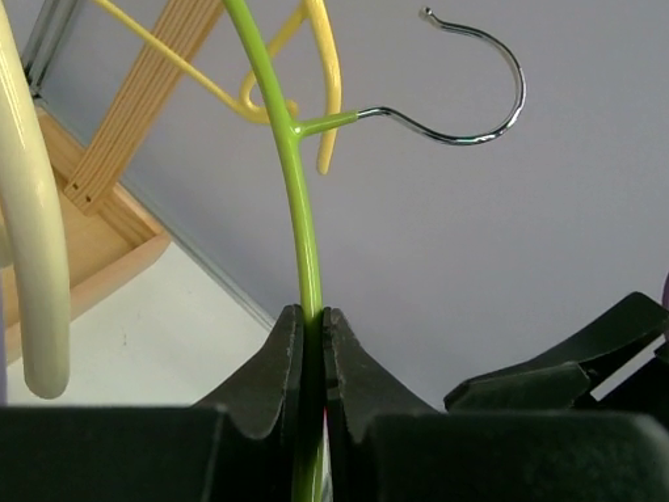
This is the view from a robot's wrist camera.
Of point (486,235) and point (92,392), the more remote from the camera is point (486,235).
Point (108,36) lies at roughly 696 millimeters from the camera.
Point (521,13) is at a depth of 551 millimeters.
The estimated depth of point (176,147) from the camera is 730 millimeters.
